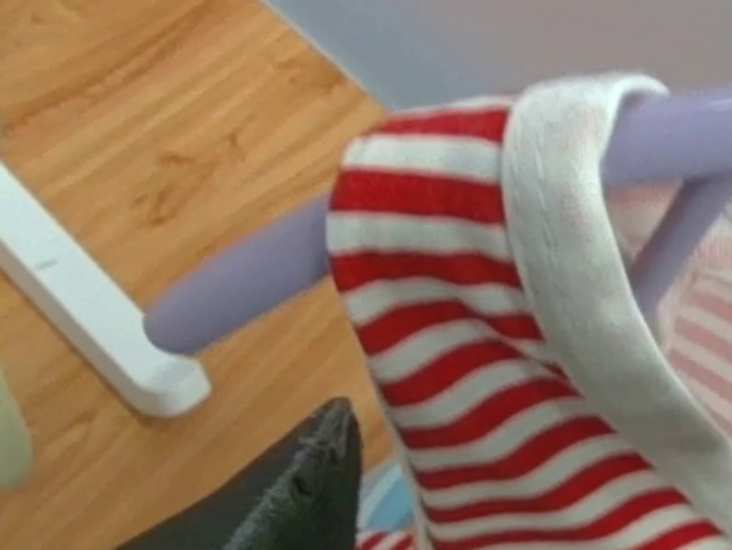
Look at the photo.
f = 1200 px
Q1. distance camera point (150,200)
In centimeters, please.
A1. Close to 67.8 centimeters.

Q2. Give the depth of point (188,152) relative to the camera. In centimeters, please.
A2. About 70.5 centimeters.

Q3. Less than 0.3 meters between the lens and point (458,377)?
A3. yes

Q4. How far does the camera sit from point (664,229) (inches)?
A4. It's roughly 5.7 inches from the lens.

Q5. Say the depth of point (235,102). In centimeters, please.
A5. Maybe 73.7 centimeters.

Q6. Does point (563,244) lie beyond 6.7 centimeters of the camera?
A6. yes

